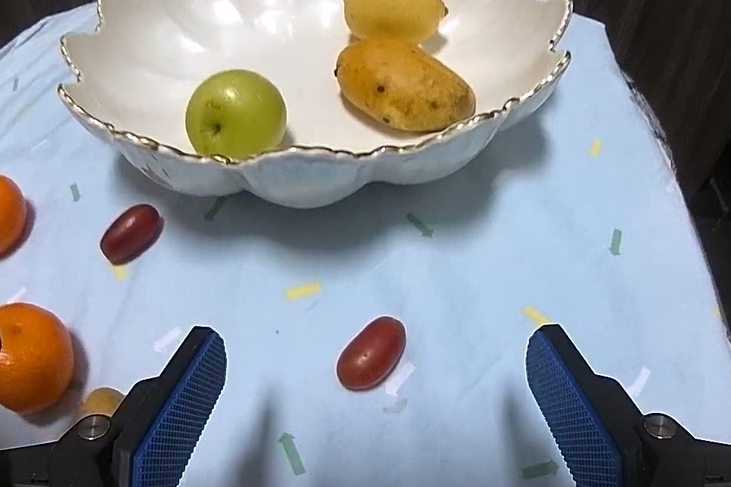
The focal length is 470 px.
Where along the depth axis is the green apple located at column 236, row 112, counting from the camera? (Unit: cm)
Its depth is about 19.8cm.
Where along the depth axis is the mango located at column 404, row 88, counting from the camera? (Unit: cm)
Its depth is about 22.2cm.
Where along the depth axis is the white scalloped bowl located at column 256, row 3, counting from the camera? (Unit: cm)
Its depth is about 32.2cm.
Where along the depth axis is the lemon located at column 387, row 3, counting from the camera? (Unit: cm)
Its depth is about 25.9cm.
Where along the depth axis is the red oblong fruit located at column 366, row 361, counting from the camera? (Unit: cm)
Its depth is about 15.9cm.
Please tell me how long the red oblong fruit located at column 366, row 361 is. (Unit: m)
0.031m, roughly.
